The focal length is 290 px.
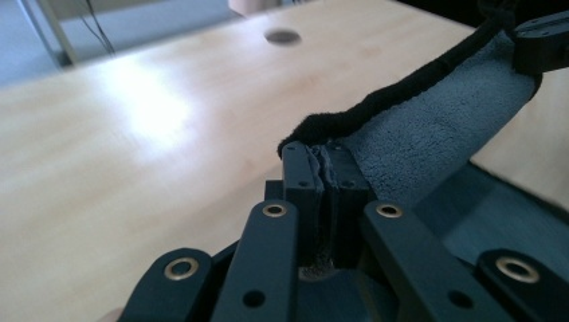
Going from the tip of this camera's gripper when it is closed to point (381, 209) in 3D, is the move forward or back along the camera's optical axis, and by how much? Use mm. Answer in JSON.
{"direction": "back", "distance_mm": 39}

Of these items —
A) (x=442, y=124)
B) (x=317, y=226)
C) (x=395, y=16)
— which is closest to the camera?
(x=317, y=226)

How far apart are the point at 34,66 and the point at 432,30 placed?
5.119 feet

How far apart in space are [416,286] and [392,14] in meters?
0.532

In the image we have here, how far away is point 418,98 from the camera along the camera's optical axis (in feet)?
0.473

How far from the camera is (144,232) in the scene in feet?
0.625

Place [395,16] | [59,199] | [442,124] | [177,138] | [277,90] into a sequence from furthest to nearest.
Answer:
[395,16], [277,90], [177,138], [59,199], [442,124]

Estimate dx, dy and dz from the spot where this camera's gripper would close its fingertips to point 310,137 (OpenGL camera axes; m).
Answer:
(0.001, 0.016, -0.008)

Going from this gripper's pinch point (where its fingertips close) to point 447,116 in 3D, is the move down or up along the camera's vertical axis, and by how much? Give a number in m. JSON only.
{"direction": "up", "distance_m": 0.028}

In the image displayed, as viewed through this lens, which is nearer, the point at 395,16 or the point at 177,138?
the point at 177,138

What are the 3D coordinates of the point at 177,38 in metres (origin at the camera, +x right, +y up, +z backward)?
(-0.141, 0.164, -0.388)

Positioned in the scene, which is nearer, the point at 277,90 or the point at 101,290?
the point at 101,290

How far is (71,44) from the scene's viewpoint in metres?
1.219

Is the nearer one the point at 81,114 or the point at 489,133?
the point at 489,133

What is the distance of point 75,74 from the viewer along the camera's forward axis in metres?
0.319

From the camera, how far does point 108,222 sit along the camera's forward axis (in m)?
0.195

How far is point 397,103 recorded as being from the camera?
0.139 m

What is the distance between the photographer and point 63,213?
0.199 m

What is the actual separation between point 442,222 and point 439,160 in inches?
4.22

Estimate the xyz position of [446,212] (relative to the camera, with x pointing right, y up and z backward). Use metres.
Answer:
(0.120, -0.038, -0.212)

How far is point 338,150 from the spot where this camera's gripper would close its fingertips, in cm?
1.6

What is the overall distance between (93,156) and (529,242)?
13.10 inches

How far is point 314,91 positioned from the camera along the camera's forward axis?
1.028ft

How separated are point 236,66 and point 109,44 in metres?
1.356

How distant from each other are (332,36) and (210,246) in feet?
1.120

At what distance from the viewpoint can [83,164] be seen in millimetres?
230

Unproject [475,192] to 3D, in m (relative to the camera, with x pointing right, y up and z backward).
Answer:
(0.151, -0.025, -0.226)
